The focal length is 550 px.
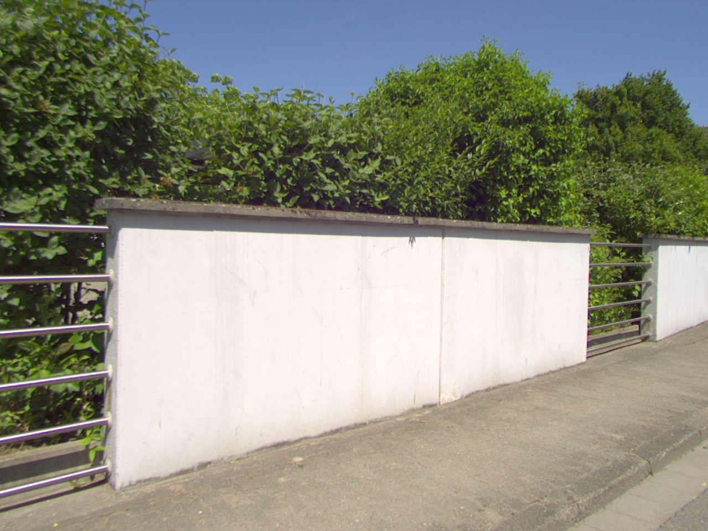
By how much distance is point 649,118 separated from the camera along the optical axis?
35.9 m

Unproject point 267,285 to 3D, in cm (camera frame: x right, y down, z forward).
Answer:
(-57, 13, 361)

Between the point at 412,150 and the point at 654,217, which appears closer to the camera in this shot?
the point at 412,150

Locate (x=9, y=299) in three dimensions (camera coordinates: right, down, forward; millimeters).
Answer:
(-2085, 200, 3257)

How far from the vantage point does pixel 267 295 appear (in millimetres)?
3606

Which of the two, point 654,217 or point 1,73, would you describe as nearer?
point 1,73

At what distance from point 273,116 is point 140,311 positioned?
177 cm

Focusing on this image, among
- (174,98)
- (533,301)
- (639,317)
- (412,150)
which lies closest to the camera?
(174,98)

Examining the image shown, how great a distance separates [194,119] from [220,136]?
36 cm

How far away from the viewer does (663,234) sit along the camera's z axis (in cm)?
825

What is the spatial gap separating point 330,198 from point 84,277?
1.81 metres

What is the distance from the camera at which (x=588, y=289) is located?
655 cm

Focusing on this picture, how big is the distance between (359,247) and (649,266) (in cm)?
708

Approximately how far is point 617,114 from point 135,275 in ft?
113

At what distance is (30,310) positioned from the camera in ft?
12.8

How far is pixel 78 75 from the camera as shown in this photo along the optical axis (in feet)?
10.7

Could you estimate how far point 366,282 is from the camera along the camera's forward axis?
4.19 metres

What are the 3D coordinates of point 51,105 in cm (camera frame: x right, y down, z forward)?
(-182, -93, 321)

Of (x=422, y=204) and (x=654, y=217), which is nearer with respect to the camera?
(x=422, y=204)

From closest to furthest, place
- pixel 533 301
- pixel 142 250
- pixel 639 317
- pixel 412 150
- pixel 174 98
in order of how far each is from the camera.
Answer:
pixel 142 250 < pixel 174 98 < pixel 412 150 < pixel 533 301 < pixel 639 317

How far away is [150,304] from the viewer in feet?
10.1

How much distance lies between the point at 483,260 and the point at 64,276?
3513 millimetres

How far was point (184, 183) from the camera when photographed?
4.39m
